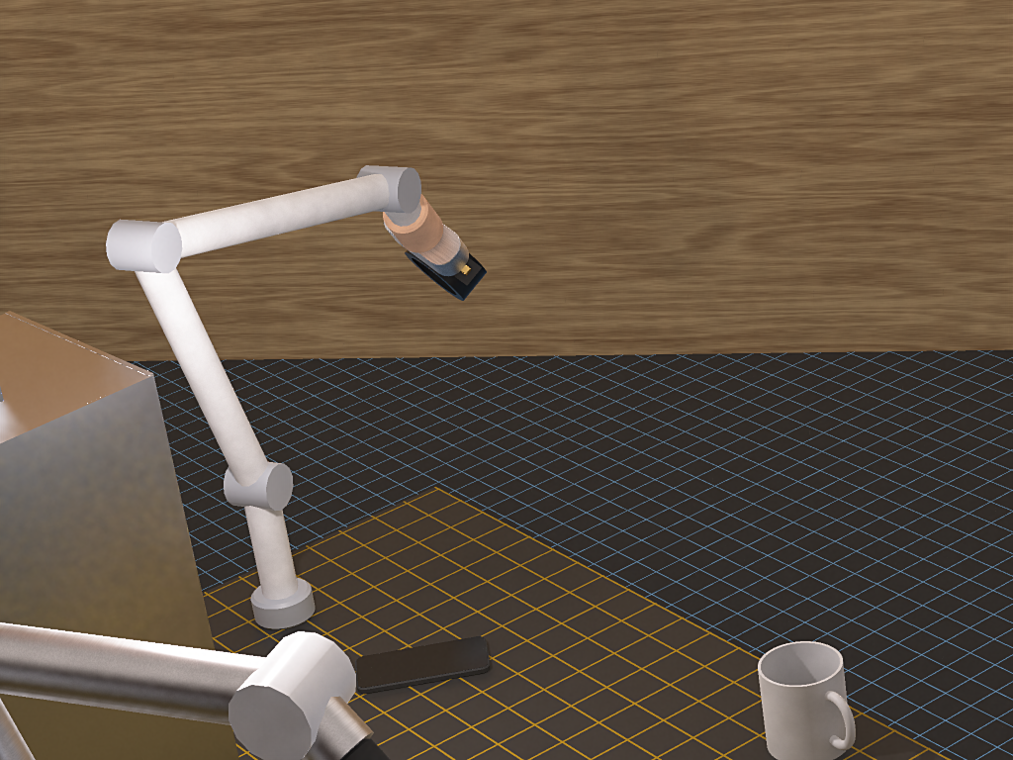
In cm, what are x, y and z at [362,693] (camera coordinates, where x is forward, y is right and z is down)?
(287.8, -16.3, 35.4)

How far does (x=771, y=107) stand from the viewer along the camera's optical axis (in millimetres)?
4920

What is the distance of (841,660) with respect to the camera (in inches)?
103.13

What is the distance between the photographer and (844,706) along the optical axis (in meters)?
2.575

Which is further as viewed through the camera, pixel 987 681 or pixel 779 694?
pixel 987 681

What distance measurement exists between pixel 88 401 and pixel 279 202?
45.6 centimetres

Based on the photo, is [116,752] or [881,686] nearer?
[116,752]

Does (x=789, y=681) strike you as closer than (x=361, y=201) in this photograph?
Yes

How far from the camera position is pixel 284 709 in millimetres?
2154

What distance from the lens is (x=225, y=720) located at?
86.66 inches

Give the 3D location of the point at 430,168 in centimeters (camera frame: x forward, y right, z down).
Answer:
(518.1, -15.4, -43.0)

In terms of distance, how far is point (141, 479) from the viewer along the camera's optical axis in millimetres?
2614

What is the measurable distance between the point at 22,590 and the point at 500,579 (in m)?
0.709

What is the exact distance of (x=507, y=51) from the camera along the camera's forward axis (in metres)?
5.020

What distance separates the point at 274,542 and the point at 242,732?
0.828 meters

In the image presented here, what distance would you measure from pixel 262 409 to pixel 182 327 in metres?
2.459

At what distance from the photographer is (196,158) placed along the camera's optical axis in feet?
17.459
